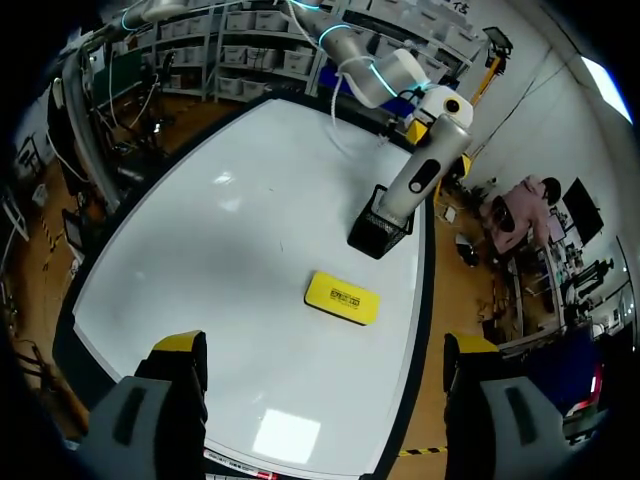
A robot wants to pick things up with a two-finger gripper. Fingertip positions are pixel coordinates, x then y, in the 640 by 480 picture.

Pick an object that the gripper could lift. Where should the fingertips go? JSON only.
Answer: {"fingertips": [[333, 325], [356, 283]]}

